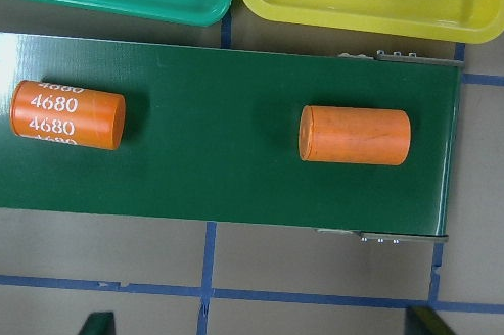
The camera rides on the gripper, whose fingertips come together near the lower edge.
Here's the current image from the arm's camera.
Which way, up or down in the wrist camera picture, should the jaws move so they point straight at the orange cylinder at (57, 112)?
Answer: up
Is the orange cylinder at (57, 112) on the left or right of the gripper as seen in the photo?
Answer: left
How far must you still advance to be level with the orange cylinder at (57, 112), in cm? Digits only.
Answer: 22.5
